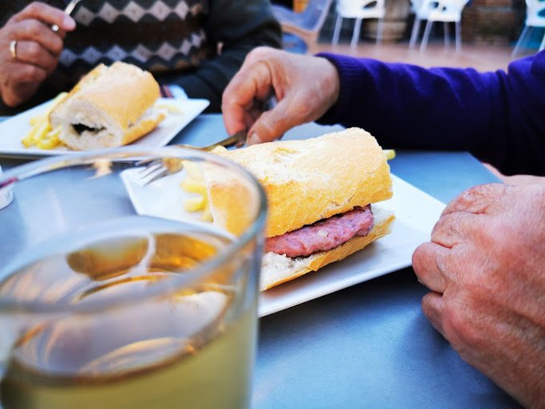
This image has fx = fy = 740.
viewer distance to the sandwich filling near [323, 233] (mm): 693
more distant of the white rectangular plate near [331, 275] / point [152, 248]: white rectangular plate near [331, 275]
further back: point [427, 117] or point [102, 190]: point [427, 117]
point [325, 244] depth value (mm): 676
